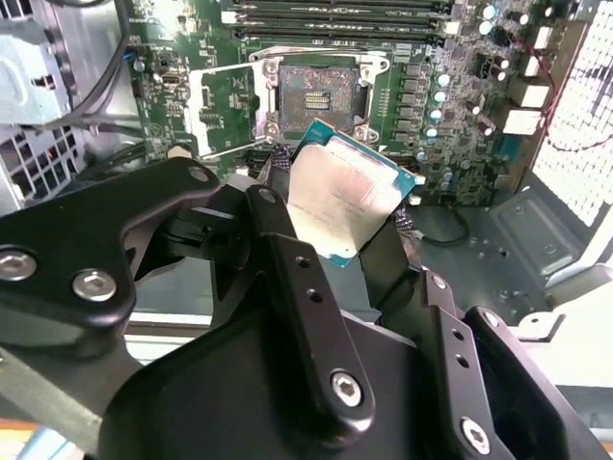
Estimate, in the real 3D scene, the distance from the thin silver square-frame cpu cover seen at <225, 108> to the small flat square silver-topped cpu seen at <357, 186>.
19.6 centimeters.
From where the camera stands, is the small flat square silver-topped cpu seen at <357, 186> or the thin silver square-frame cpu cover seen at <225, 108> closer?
The small flat square silver-topped cpu.
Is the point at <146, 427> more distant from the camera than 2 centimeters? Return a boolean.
True
